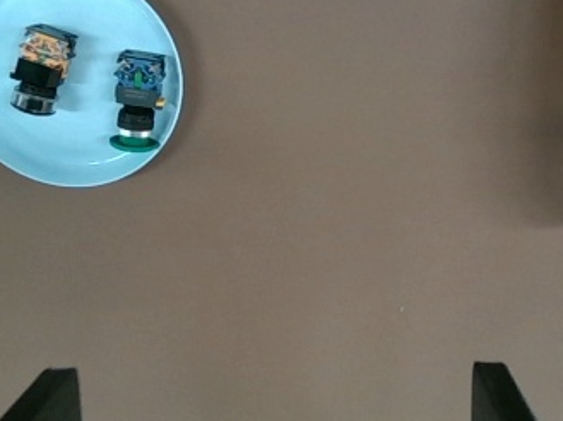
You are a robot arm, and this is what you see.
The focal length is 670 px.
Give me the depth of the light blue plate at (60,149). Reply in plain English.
The light blue plate at (60,149) has a depth from the camera of 21.9 inches.

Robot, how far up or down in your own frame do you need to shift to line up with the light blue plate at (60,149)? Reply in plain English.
In the wrist view, the vertical jog that puts the tool tip in line with the light blue plate at (60,149) is 0.3 inches up.

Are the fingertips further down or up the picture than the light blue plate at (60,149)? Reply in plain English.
In the picture, the fingertips appear further down.

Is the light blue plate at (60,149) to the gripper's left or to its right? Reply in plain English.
To grasp the light blue plate at (60,149), the jaws have to slide left.

